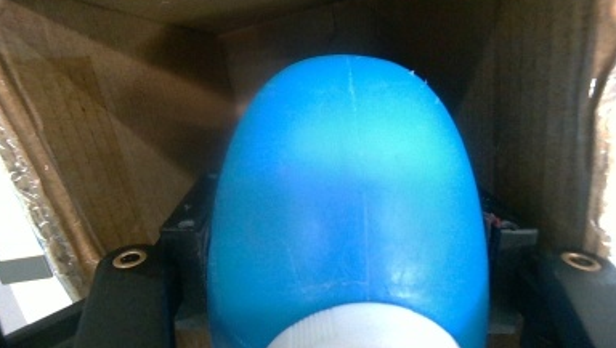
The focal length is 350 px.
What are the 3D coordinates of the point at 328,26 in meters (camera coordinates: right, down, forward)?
(0.012, -0.087, 0.204)

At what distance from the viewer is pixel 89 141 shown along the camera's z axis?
7.6 centimetres

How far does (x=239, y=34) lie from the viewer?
20.4cm

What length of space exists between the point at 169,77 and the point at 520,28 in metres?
0.109

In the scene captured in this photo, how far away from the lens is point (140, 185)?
0.312 feet

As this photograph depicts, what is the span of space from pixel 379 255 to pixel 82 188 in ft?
0.204

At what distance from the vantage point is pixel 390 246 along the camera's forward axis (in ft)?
0.224

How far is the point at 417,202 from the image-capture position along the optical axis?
0.072m

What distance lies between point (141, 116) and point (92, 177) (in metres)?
0.032

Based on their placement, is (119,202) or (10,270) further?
(10,270)

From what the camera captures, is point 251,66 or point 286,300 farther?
point 251,66

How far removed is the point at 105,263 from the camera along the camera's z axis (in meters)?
0.068

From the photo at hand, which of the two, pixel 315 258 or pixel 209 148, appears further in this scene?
pixel 209 148

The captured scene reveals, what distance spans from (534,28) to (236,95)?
0.171 m

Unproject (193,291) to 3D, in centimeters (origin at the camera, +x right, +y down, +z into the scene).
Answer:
(-2.6, 2.7, 7.9)

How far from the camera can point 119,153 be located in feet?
0.286

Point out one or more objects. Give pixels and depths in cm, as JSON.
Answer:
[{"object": "blue plastic bottle", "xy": [350, 193], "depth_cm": 7.1}]

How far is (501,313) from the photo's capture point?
8.2 cm
